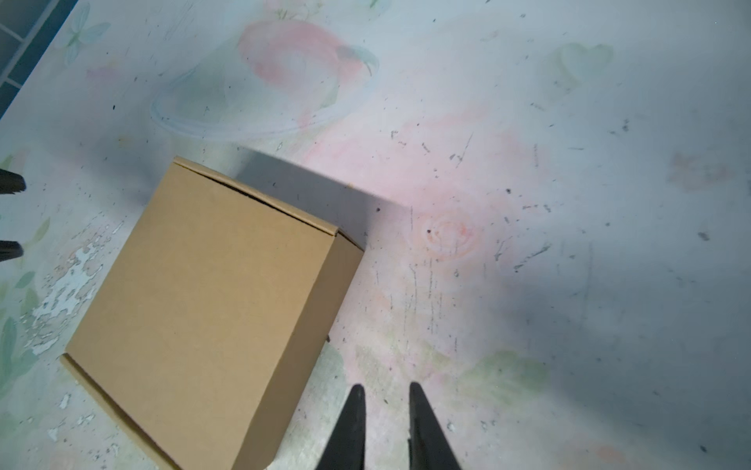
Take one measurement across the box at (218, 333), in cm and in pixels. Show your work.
Actual size ≈ 16.0 cm
Edges: (104, 281), (309, 375)
Size in the image = √((309 − 104)² + (375 − 281)²) = 226 px
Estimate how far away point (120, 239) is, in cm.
27.1
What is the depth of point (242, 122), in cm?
26.9
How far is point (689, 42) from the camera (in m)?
0.184
